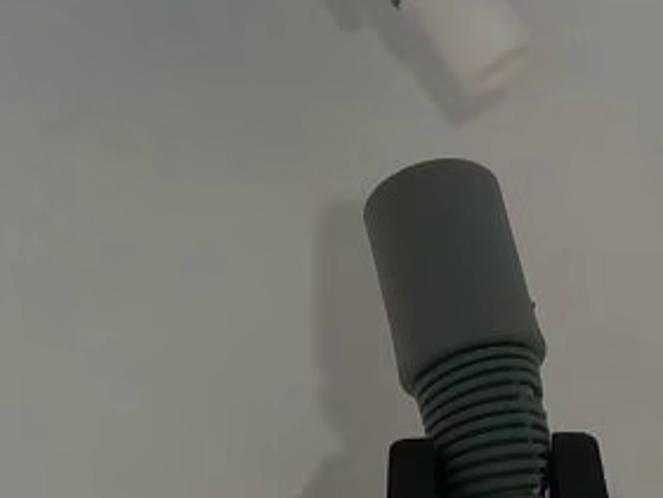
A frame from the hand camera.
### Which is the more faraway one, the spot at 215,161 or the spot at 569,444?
the spot at 215,161

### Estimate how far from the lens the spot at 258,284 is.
255 mm

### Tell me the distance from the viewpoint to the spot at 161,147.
275 mm

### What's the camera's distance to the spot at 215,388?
239 mm

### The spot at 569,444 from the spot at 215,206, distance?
138 mm

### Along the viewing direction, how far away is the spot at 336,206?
267 mm

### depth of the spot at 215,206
266 mm

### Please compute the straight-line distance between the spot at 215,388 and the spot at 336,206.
63 mm

